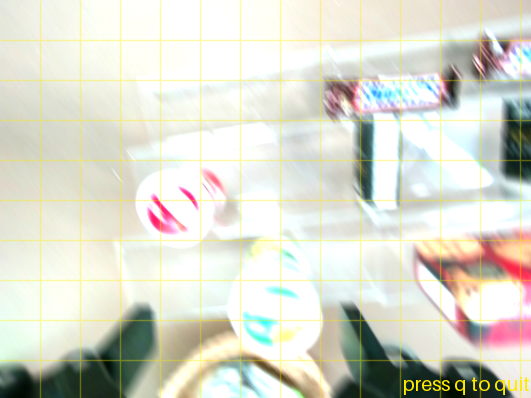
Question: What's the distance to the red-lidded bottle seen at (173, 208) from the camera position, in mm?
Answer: ~254 mm.

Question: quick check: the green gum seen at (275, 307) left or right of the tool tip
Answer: Right.

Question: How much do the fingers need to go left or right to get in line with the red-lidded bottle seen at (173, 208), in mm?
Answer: Left 67 mm.

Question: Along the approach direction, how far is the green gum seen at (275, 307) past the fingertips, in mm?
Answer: ~41 mm.

